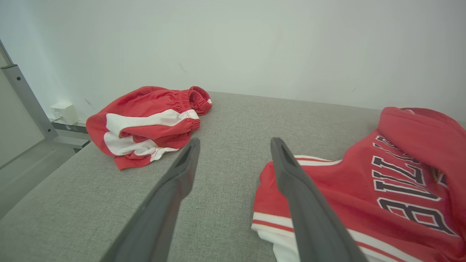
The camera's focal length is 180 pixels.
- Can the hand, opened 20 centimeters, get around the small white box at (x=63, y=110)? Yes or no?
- Yes
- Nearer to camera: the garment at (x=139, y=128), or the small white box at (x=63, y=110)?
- The garment
